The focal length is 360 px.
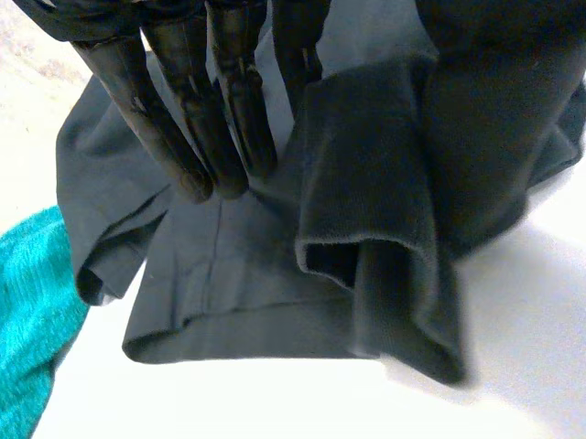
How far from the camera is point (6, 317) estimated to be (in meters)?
0.307

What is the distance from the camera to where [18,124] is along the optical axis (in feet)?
1.934

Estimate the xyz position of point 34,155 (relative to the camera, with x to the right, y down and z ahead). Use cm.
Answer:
(-44.6, -11.6, 61.2)

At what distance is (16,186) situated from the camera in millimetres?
607

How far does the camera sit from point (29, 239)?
320 mm

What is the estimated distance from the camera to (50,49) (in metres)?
0.594

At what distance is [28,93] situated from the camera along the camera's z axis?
589 mm

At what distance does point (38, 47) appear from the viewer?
58.3cm

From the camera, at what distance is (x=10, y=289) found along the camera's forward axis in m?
0.306

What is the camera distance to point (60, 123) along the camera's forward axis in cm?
62.6
